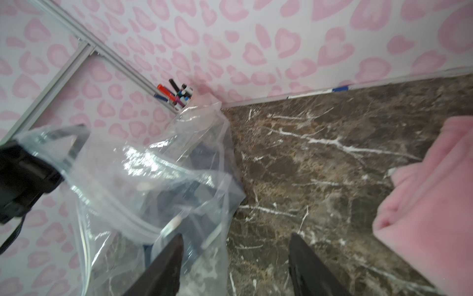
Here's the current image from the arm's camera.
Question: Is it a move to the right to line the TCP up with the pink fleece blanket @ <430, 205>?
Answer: Yes

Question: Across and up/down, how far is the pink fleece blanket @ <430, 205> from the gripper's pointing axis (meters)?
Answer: 0.219 meters to the right; 0.048 meters down

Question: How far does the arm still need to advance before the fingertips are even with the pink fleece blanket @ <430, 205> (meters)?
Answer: 0.079 meters

